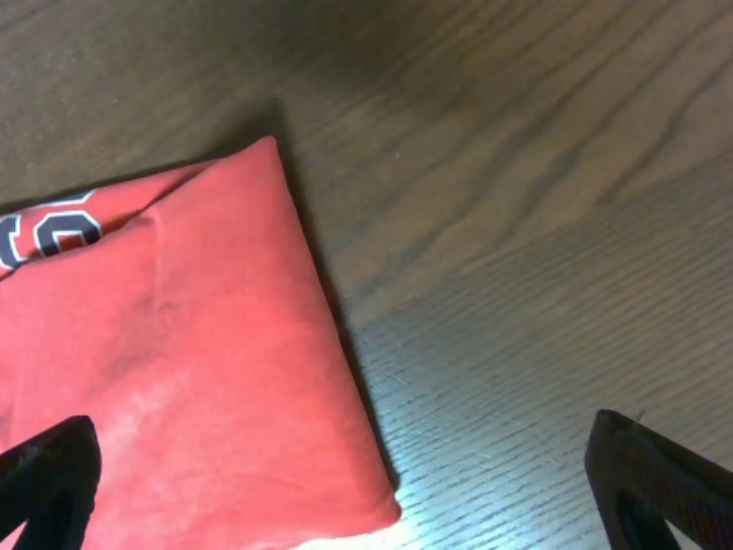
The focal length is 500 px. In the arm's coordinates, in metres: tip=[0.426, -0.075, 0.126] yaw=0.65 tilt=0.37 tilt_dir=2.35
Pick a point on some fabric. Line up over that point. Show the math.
Fabric: at (121, 304)
Where the gripper would land: (354, 330)
Offset right in the image ≈ -0.097 m
Offset up in the image ≈ 0.013 m
Image right, in the arm's axes = (cos(yaw), sin(yaw)) = (cos(0.65), sin(0.65)) = (0.796, 0.605)
Image up, in the arm's axes = (-sin(yaw), cos(yaw)) = (-0.605, 0.796)
Move = offset right × image right + offset up × image up = -0.097 × (0.796, 0.605) + 0.013 × (-0.605, 0.796) = (-0.085, -0.048) m
Goal = tip + move = (0.426, -0.075) + (-0.085, -0.048) = (0.341, -0.123) m
Distance to move = √((-0.085)² + (-0.048)²) = 0.098 m
Lined up before moving (within 0.02 m)? 0.098 ≥ 0.02, so no
